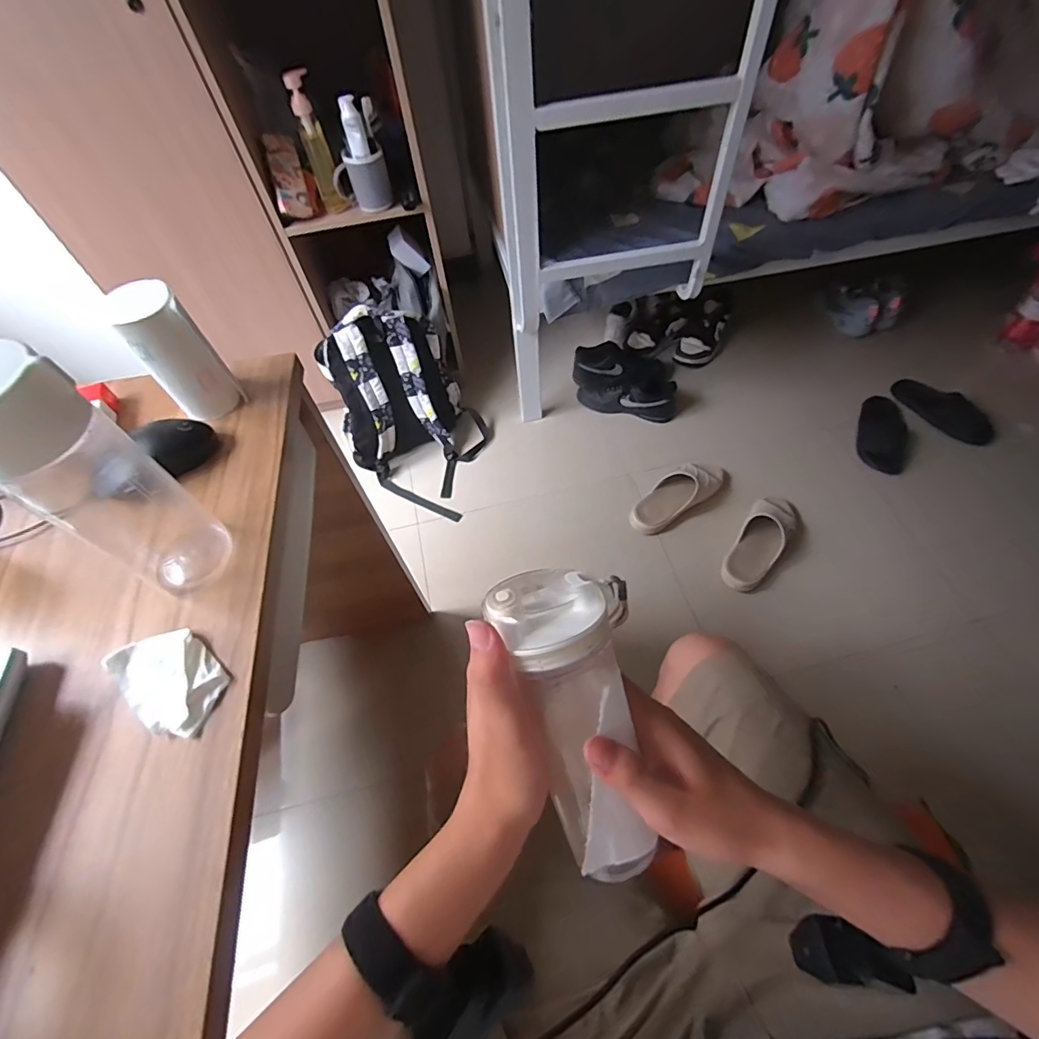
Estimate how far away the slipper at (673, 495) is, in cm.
127.5
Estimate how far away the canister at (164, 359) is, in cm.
48.3
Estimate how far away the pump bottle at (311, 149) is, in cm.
105.4
